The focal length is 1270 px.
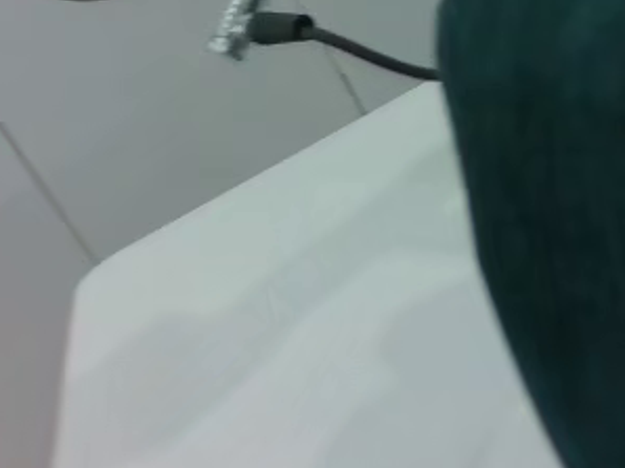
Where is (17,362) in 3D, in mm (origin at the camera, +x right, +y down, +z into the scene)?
(-346, 150, 1555)

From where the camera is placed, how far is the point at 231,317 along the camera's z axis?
566mm

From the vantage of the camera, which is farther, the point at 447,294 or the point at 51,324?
the point at 51,324

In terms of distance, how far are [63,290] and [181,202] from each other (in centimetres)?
17.7

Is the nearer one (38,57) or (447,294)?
(447,294)

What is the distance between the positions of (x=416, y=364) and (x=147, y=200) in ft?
3.376

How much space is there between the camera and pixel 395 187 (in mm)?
597

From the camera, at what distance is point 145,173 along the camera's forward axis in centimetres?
144.0

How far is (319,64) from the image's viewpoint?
55.06 inches

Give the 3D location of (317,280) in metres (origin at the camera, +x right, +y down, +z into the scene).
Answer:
(0.002, 0.020, 0.556)

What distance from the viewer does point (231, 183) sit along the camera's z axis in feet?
4.761

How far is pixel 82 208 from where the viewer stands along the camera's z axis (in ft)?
4.772

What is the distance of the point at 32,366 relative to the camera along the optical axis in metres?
1.558

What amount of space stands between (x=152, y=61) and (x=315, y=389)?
958 millimetres

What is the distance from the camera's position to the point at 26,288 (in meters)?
1.504

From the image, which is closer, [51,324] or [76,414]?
[76,414]

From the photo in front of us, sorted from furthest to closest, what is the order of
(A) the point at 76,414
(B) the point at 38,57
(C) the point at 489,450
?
(B) the point at 38,57 → (A) the point at 76,414 → (C) the point at 489,450

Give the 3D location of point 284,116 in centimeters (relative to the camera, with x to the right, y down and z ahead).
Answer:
(-3.2, -13.2, 142.2)

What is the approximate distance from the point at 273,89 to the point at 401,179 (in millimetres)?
824

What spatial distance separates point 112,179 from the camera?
4.729 feet

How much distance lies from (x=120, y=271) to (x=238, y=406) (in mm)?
209

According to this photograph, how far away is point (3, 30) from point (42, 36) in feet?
0.132

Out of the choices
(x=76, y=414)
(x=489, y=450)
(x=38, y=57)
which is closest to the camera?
(x=489, y=450)
